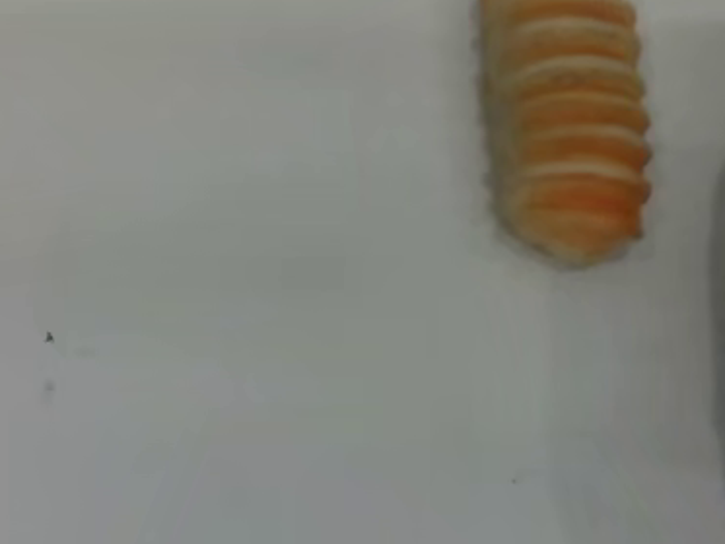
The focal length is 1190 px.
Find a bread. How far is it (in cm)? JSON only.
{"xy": [562, 84], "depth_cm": 47.5}
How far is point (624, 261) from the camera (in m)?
0.499
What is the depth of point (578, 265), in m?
0.497
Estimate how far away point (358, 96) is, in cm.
51.4
